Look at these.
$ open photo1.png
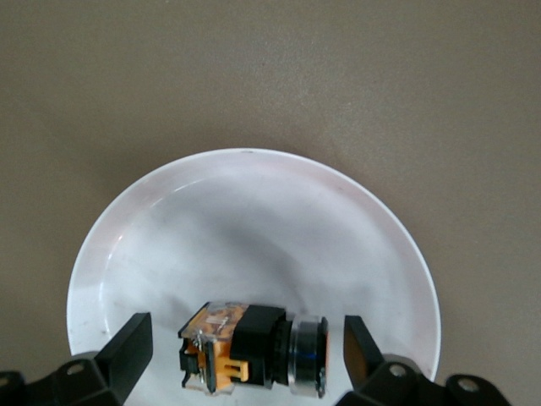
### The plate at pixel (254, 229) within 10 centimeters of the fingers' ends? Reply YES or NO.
YES

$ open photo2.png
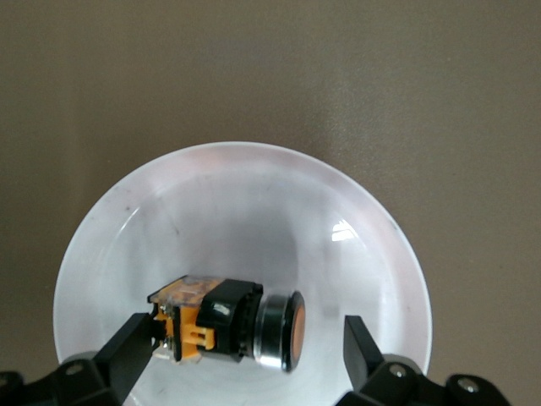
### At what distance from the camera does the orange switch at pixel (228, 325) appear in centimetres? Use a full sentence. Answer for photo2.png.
Seen from the camera, the orange switch at pixel (228, 325) lies at a depth of 13.4 centimeters.

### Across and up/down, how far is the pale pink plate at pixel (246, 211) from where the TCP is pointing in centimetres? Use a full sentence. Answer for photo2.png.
Along its own axes, the gripper should go toward the pale pink plate at pixel (246, 211) by 0.3 centimeters left and 5.5 centimeters up.

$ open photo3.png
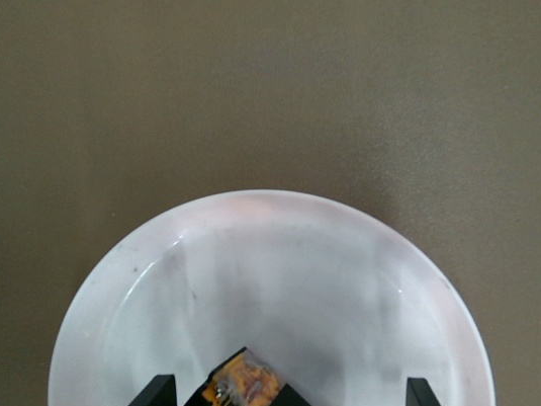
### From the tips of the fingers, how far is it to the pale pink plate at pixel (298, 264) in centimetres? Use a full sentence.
The gap between the jaw tips and the pale pink plate at pixel (298, 264) is about 5.1 centimeters.

